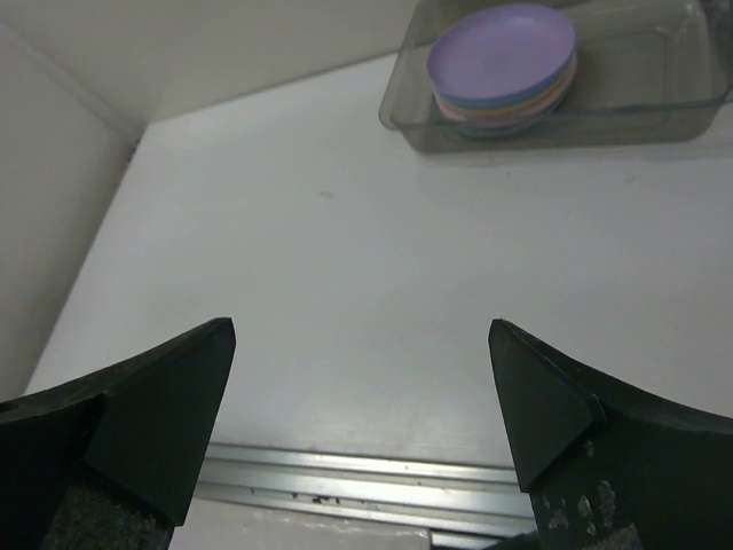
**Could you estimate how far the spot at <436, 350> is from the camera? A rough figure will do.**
53cm or so.

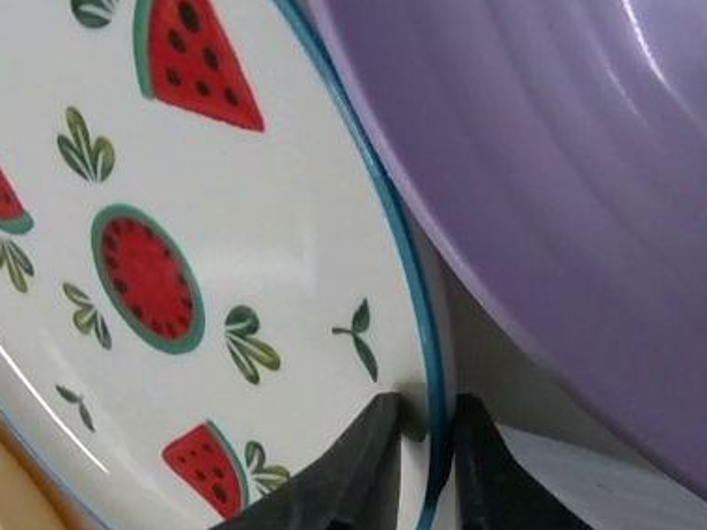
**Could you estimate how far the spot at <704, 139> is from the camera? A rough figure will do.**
10cm or so.

